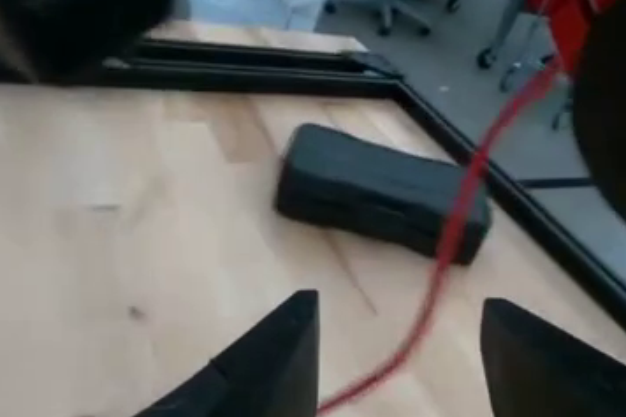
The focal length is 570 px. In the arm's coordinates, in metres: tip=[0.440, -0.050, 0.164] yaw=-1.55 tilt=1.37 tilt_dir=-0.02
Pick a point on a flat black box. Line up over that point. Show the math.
Flat black box: pixel (380, 190)
Spot straight below the gripper: below the image
Gap right in the image ~ 0.035 m
Gap up in the image ~ 0.265 m
Image right, in the arm's axes = (cos(yaw), sin(yaw)) = (cos(-1.55), sin(-1.55)) = (0.021, -1.000)
Image up, in the arm's axes = (-sin(yaw), cos(yaw)) = (1.000, 0.021)
Move = gap right * image right + gap up * image up = 0.035 * (0.021, -1.000) + 0.265 * (1.000, 0.021) = (0.266, -0.029) m
Target = tip + move = (0.440, -0.050) + (0.266, -0.029) = (0.706, -0.079) m
Length of the move = sqrt(0.266**2 + (-0.029)**2) = 0.268 m
Lined up before moving (within 0.02 m)? 0.268 >= 0.02, so no
